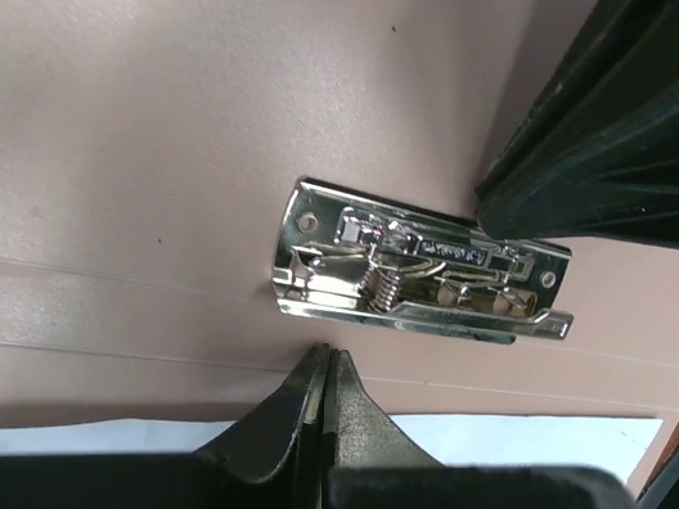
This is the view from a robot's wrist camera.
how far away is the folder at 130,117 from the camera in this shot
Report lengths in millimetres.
115mm.
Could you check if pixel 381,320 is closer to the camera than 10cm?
No.
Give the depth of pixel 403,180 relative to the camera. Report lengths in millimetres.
140mm.
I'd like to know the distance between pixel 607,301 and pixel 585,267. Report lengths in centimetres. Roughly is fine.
2cm.
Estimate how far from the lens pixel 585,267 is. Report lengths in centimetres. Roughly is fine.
17cm.
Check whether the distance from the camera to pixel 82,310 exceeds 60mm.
Yes.
